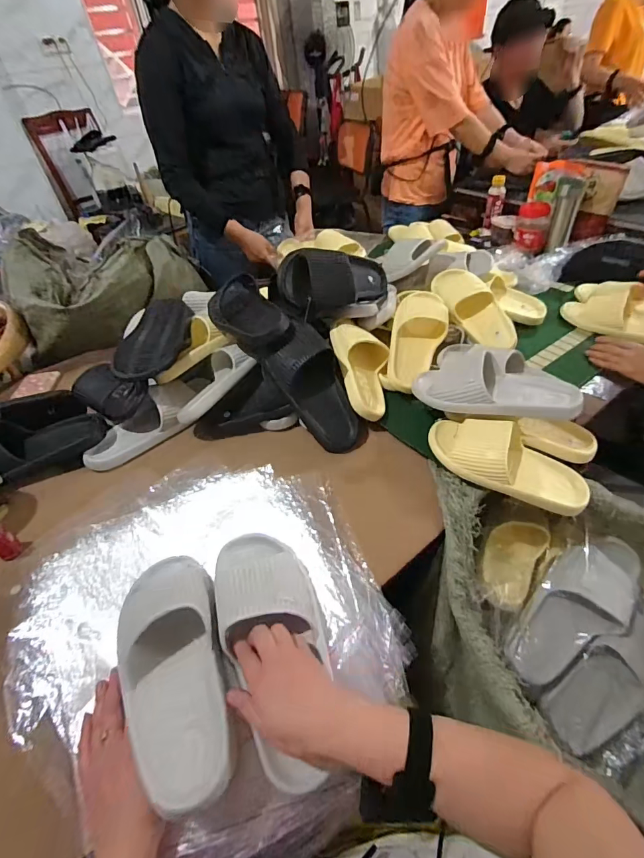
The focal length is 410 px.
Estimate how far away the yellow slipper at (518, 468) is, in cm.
67.0
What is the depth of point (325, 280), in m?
0.809
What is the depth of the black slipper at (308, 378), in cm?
76.3
